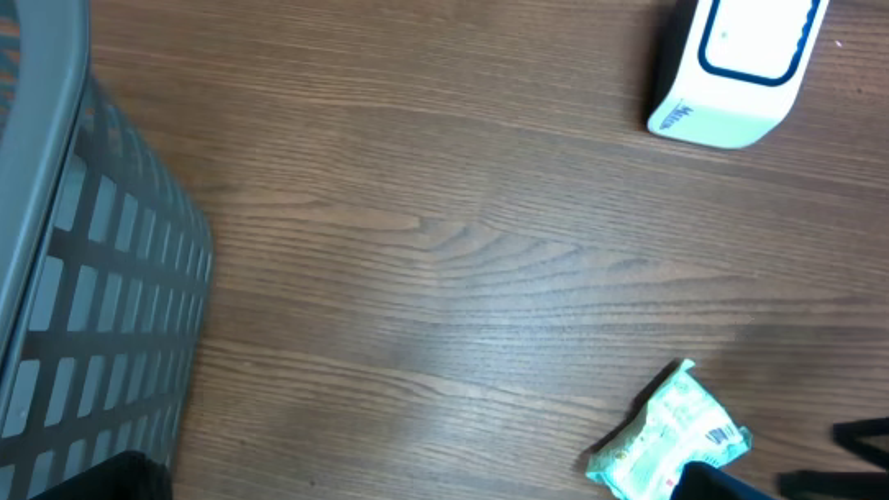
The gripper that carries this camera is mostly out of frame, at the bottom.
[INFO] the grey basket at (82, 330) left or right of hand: left
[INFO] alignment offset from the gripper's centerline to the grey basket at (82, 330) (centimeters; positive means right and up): [-13, -3]
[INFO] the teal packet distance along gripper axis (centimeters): 24
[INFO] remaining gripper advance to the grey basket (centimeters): 11
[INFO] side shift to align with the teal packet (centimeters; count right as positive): +20
